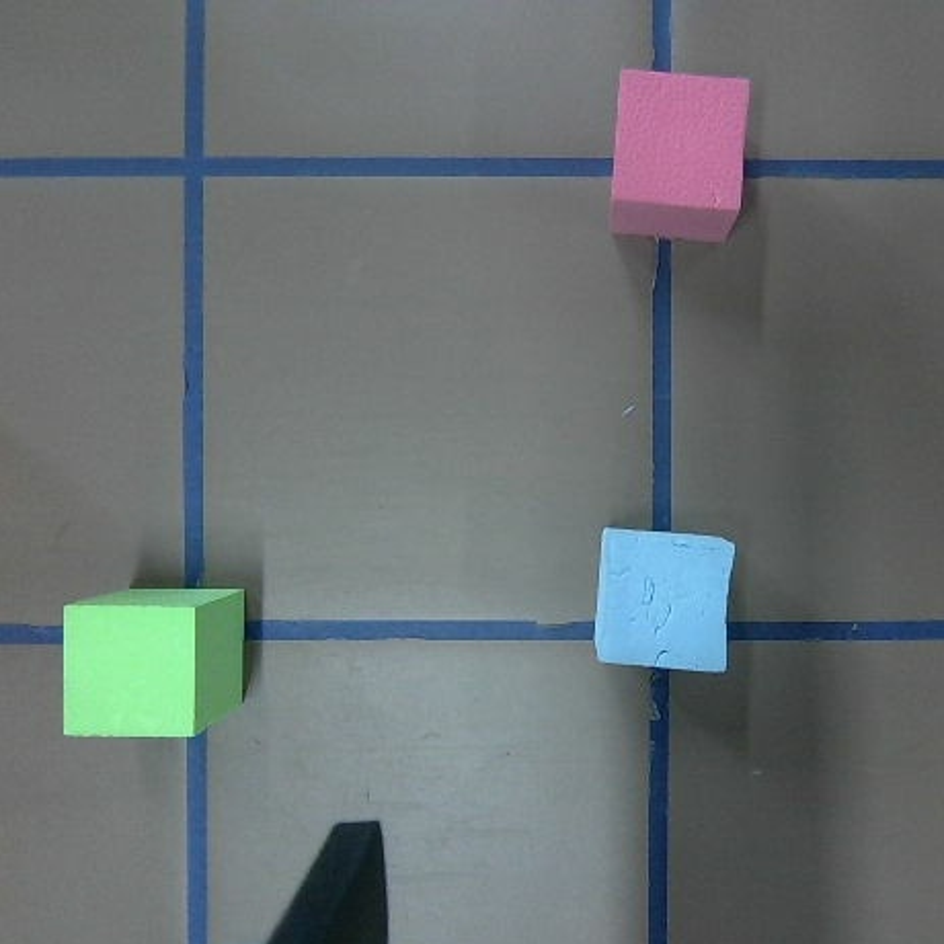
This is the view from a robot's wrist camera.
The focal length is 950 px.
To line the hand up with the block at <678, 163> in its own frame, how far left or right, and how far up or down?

2.3cm to the right, 17.6cm up.

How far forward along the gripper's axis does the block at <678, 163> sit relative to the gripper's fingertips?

~29.0cm.

